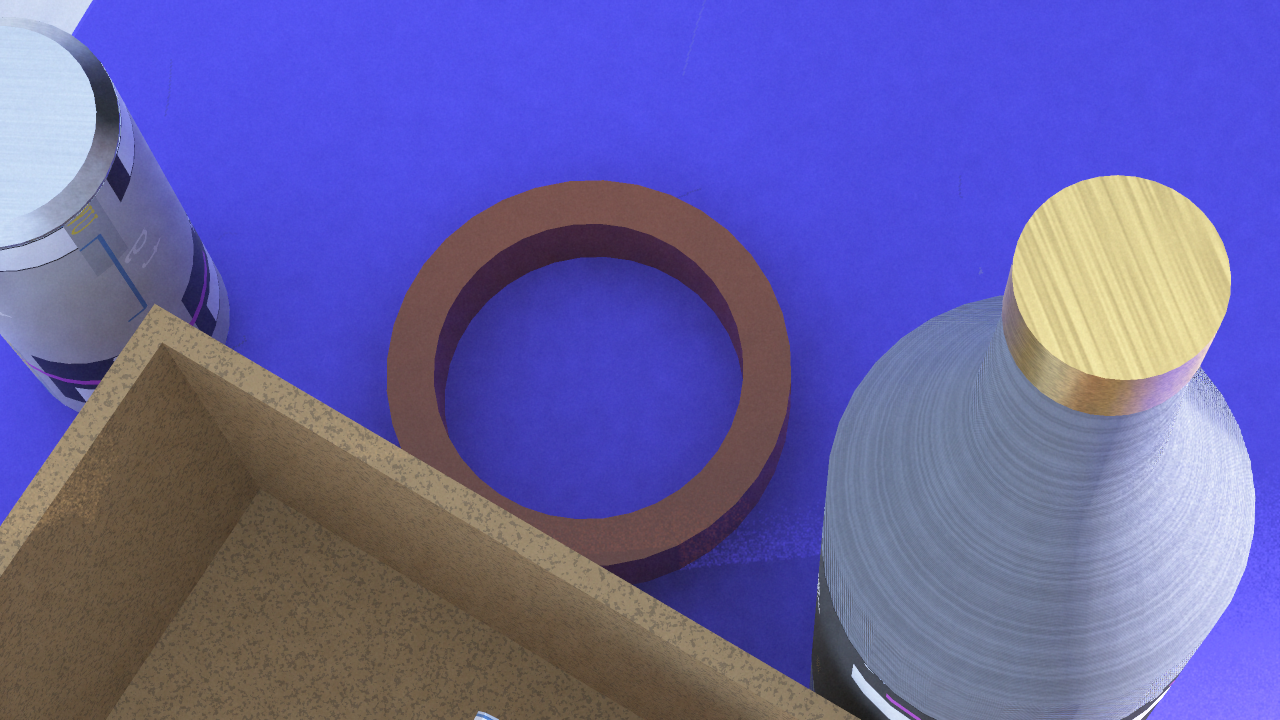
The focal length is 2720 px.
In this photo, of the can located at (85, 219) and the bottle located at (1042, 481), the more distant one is the can.
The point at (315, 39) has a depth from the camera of 72.2 cm.
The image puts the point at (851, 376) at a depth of 68.7 cm.
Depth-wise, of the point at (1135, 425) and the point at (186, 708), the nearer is the point at (1135, 425).
